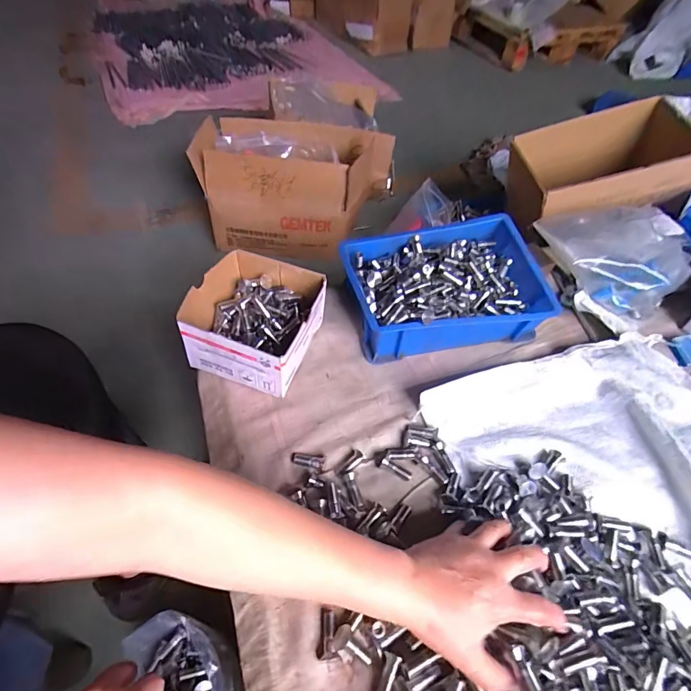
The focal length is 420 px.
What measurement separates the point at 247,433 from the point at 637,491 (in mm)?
434

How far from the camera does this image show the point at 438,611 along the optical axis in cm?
32.1

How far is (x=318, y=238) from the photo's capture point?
1.105m

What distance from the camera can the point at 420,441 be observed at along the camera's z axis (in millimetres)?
487

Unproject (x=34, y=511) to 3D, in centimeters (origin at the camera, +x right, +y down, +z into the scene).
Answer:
(-14.4, 7.7, 19.6)

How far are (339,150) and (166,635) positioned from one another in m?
1.150

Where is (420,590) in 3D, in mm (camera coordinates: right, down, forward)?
(57, 185, 319)

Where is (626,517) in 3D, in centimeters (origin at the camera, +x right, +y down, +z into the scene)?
(29.3, 18.0, 44.2)

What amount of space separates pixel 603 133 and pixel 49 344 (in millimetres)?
1139

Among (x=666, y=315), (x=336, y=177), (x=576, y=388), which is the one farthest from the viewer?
(x=336, y=177)

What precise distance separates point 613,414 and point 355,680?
16.48 inches

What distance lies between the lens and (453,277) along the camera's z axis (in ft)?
1.843

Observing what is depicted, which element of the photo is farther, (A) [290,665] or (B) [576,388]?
(B) [576,388]

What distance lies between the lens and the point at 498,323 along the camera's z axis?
1.757ft

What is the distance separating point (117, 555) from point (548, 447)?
0.445 meters

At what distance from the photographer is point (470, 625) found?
32.1cm

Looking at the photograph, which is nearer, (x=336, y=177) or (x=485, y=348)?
(x=485, y=348)

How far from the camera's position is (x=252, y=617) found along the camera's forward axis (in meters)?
0.371

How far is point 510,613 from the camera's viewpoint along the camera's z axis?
326mm

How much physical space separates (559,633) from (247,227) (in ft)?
3.377

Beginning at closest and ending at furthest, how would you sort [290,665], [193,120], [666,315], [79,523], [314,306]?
1. [79,523]
2. [290,665]
3. [314,306]
4. [666,315]
5. [193,120]

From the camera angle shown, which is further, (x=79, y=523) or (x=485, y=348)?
(x=485, y=348)

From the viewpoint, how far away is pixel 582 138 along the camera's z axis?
0.969 meters
